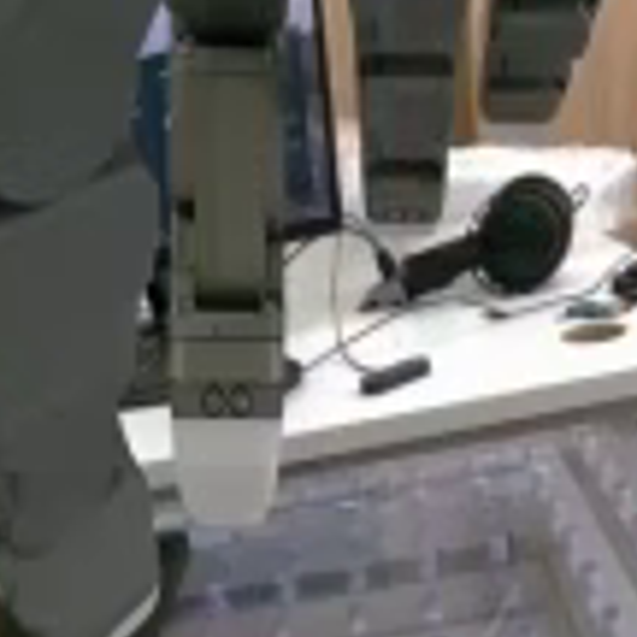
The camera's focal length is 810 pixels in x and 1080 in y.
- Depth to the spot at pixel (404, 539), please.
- 29.0 centimeters.
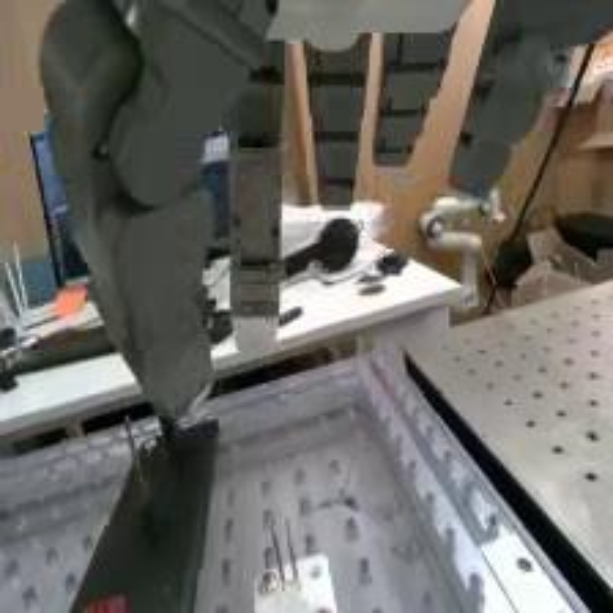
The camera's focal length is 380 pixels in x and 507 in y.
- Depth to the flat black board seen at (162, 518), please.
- 24.4 centimeters.
